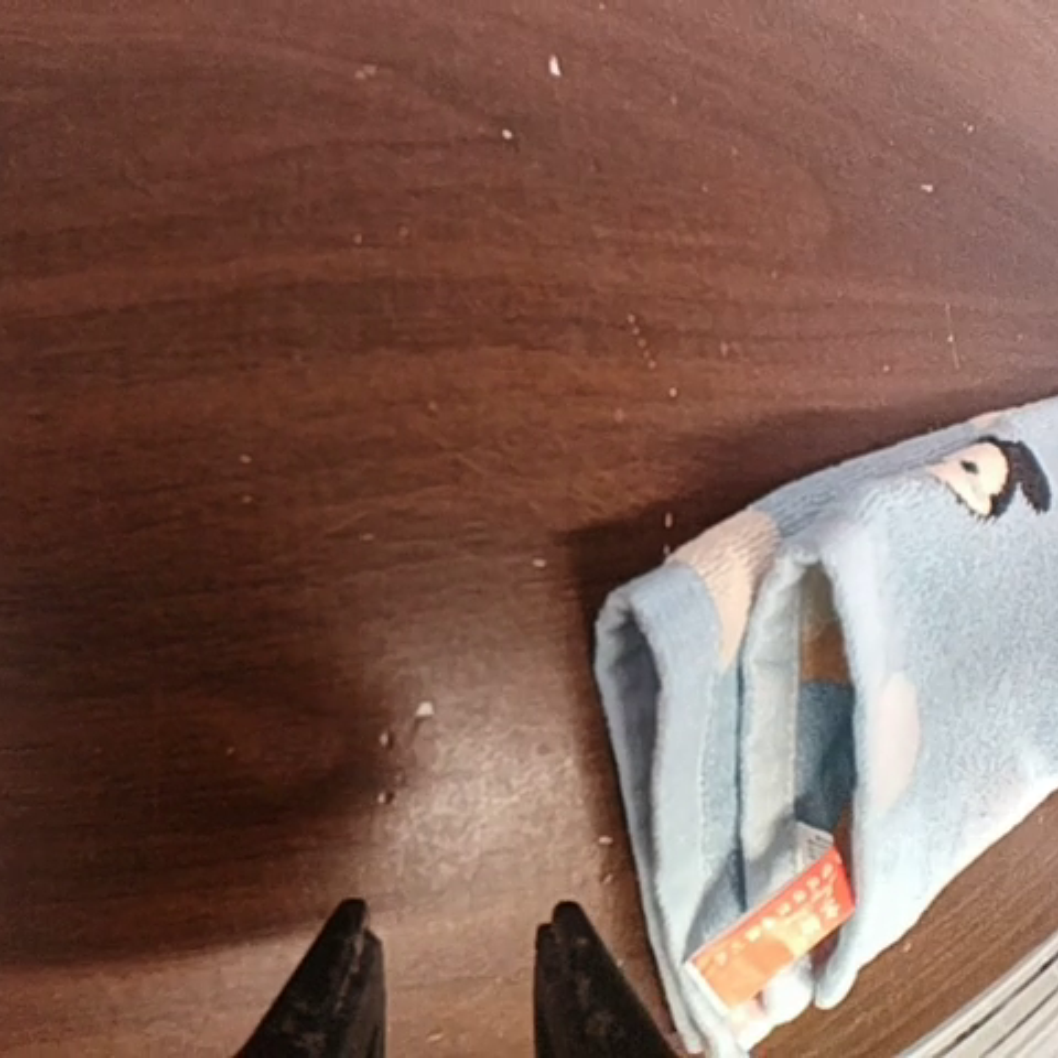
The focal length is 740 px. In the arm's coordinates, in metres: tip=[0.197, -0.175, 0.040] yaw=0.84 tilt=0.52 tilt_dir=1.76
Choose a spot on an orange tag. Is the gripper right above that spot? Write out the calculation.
Orange tag: at (787, 926)
Going straight down, the gripper lands at: (396, 845)
Error right in the picture: about 0.075 m
Error up in the picture: about -0.023 m
Picture right, in the arm's axes = (cos(yaw), sin(yaw)) = (cos(0.84), sin(0.84)) = (0.667, 0.745)
Picture up, in the arm's axes = (-sin(yaw), cos(yaw)) = (-0.745, 0.667)
Move = error right * picture right + error up * picture up = 0.075 * (0.667, 0.745) + (-0.023) * (-0.745, 0.667) = (0.067, 0.041) m
New position = tip + move = (0.197, -0.175) + (0.067, 0.041) = (0.264, -0.134) m
Distance to move = sqrt(0.067^2 + 0.041^2) = 0.079 m
Lined up (within 0.02 m)? 0.079 >= 0.02, so no
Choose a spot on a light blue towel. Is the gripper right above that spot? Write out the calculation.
Light blue towel: at (900, 644)
Going straight down, the gripper lands at: (396, 845)
Error right in the picture: about 0.091 m
Error up in the picture: about 0.035 m
Picture right, in the arm's axes = (cos(yaw), sin(yaw)) = (cos(0.84), sin(0.84)) = (0.667, 0.745)
Picture up, in the arm's axes = (-sin(yaw), cos(yaw)) = (-0.745, 0.667)
Move = error right * picture right + error up * picture up = 0.091 * (0.667, 0.745) + 0.035 * (-0.745, 0.667) = (0.035, 0.091) m
New position = tip + move = (0.197, -0.175) + (0.035, 0.091) = (0.232, -0.084) m
Distance to move = sqrt(0.035^2 + 0.091^2) = 0.097 m
Lined up (within 0.02 m)? 0.097 >= 0.02, so no
